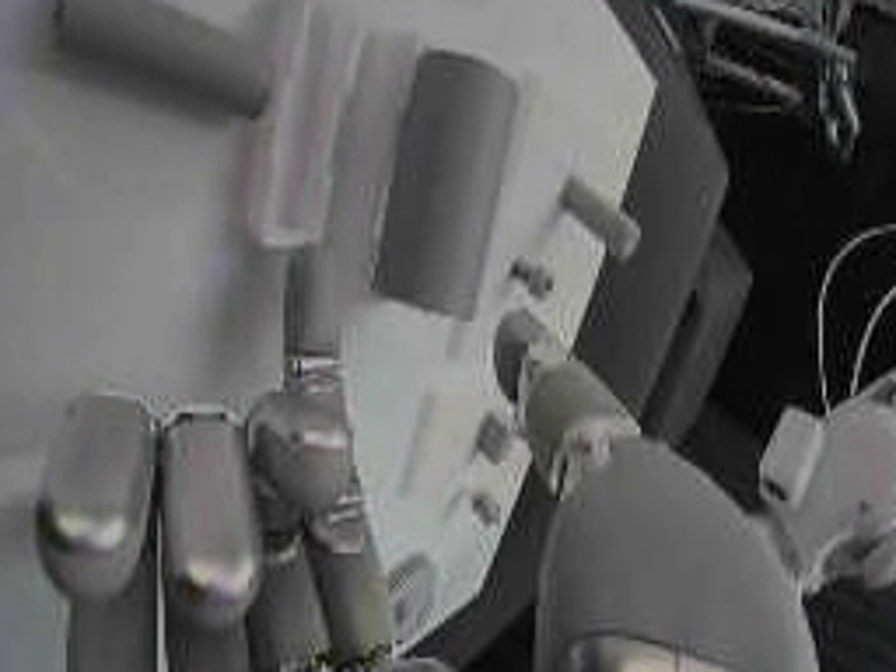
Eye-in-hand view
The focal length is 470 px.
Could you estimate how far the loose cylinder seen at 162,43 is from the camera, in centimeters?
8.0 cm or so.
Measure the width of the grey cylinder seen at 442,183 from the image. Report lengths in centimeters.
Best guess: 3.1 cm.
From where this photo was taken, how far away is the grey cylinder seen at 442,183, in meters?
0.127 m or so.
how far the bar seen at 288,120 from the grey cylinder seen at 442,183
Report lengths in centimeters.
4.4 cm
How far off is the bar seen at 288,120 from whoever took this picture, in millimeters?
Maybe 113 mm.
